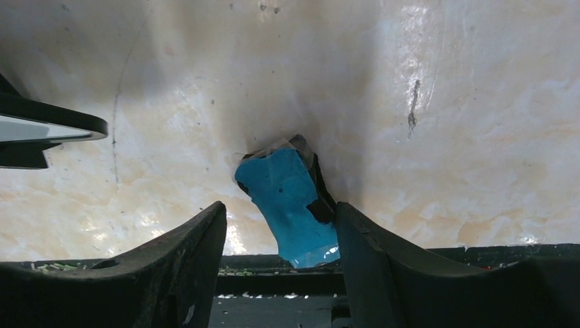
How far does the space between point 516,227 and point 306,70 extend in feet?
0.474

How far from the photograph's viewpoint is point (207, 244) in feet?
0.360

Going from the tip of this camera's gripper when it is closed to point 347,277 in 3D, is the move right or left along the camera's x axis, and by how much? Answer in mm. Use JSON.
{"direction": "right", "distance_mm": 27}

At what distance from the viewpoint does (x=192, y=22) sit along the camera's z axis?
0.123m

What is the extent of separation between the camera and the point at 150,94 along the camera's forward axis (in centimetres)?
14.3

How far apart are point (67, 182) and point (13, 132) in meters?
0.090

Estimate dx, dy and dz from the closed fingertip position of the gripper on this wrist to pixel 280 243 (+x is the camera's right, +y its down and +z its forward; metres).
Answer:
(-0.001, 0.020, 0.005)

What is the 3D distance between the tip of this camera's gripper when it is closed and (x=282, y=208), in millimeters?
6

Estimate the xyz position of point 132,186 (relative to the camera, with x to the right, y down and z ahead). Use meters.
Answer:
(-0.095, 0.012, 0.177)

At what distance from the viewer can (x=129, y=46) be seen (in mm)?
131

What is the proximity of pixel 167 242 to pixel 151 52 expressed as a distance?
8.8 centimetres

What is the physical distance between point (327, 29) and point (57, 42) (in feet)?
0.403

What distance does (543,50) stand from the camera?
11.4 centimetres

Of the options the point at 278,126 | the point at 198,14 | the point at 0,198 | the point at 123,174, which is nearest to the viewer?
the point at 198,14

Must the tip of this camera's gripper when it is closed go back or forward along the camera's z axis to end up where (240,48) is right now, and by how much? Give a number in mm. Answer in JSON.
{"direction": "back", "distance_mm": 22}

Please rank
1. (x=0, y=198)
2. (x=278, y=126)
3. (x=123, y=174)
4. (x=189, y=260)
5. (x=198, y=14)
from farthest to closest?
(x=0, y=198)
(x=123, y=174)
(x=278, y=126)
(x=198, y=14)
(x=189, y=260)

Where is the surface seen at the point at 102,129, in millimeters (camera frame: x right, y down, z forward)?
(-72, -14, 112)

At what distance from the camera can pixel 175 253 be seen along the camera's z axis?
0.082m

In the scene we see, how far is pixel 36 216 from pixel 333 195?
0.205 m

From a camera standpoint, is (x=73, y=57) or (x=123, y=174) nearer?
(x=73, y=57)

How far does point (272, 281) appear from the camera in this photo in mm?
219

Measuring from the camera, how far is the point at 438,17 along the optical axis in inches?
4.41

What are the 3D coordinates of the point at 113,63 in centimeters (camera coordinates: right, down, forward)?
(-8.2, -4.8, 13.7)

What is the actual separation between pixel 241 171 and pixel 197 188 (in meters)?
0.050

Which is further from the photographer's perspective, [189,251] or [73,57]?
[73,57]

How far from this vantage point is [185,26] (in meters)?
0.124

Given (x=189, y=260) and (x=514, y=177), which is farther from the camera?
(x=514, y=177)
